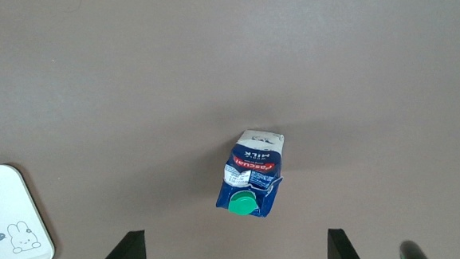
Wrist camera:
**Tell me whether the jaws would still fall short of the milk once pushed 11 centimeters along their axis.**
yes

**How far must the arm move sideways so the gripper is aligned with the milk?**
right 0.9 centimeters

